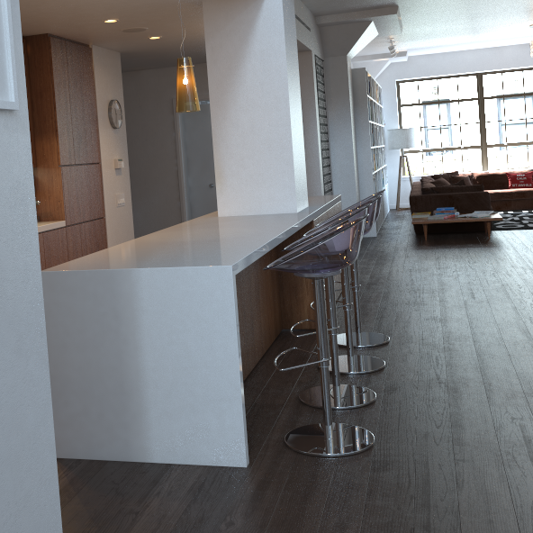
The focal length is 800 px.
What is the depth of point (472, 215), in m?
10.460
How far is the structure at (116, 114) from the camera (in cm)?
822.8
